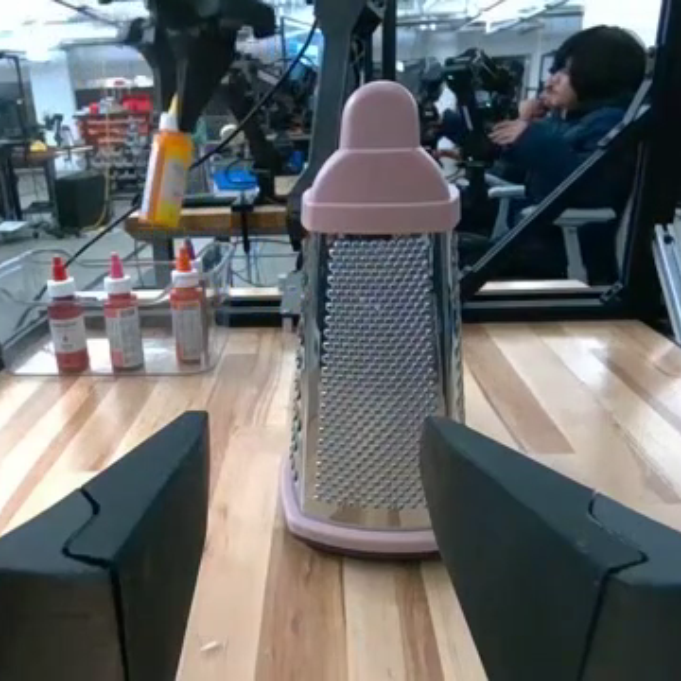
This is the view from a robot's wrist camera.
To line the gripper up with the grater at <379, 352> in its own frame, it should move 5.0 centimetres right and 5.8 centimetres down.
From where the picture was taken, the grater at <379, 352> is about 32.4 centimetres away.
